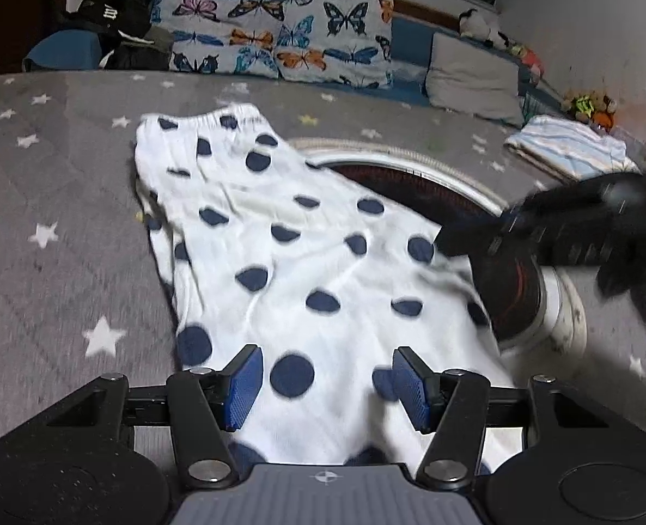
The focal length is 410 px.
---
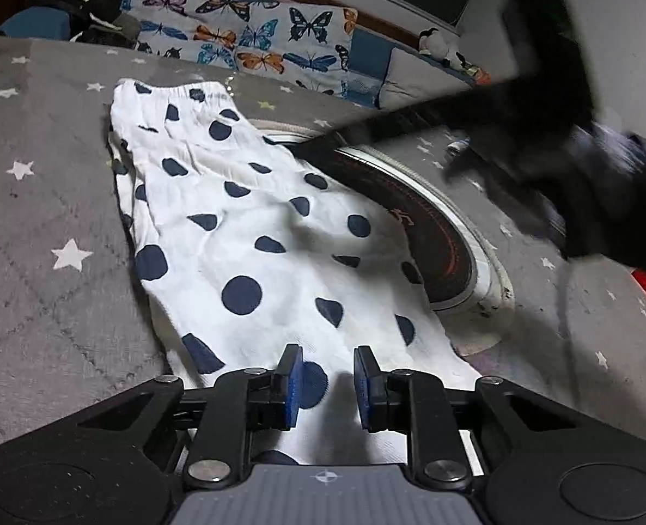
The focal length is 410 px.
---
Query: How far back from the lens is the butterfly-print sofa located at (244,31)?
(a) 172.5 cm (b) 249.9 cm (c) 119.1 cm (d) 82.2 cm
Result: a
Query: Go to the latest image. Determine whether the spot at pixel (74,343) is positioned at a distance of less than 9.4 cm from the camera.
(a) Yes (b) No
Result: b
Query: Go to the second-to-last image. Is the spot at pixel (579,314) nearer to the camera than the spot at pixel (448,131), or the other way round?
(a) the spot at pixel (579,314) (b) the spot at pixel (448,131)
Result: a
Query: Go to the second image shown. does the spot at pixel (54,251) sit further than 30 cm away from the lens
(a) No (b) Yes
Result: a
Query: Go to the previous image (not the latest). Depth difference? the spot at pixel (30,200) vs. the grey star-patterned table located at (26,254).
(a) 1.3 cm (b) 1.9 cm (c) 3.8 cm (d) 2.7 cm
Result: c
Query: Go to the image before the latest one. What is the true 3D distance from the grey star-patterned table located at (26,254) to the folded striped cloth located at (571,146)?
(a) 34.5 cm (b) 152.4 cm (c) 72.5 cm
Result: c
